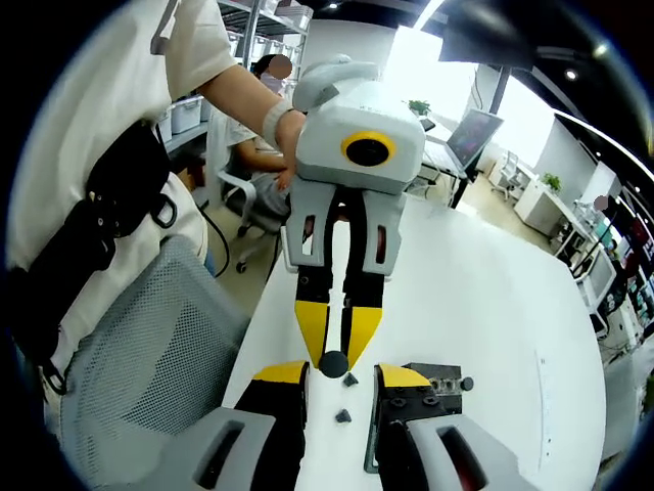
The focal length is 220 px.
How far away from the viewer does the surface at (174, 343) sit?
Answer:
17.9 centimeters.
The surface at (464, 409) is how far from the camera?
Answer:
It's 22.1 centimeters away.
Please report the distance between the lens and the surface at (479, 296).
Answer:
The depth is 37.9 centimeters.
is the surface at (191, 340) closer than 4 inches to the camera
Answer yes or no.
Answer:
No.
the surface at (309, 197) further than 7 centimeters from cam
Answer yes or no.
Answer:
Yes.
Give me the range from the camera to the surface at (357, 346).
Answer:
About 13.3 centimeters from the camera.
